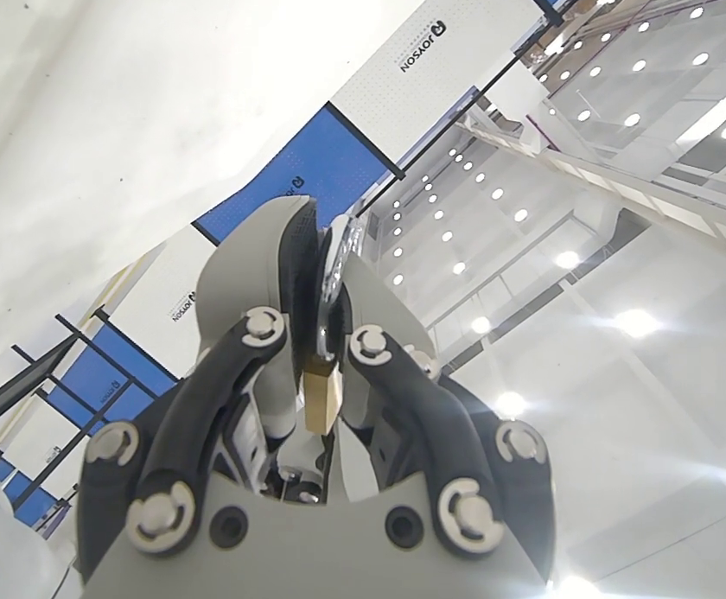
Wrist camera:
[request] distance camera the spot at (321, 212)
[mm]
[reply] 3378 mm
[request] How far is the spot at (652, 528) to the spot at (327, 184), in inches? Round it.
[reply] 277 in
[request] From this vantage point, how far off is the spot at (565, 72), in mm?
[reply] 12306 mm
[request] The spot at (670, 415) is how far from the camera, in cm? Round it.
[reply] 713 cm
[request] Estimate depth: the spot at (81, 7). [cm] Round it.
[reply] 7 cm
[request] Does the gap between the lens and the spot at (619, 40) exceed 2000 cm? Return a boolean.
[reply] false
